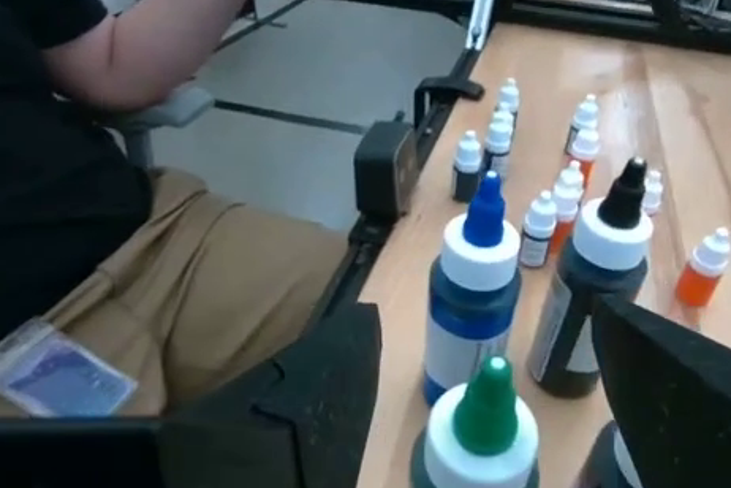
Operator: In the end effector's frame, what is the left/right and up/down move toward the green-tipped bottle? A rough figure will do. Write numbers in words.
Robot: Left by zero centimetres, down by five centimetres.
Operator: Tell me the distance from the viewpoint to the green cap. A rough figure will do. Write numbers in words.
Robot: Thirteen centimetres.
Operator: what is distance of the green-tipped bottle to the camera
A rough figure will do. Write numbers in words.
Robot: Thirteen centimetres.
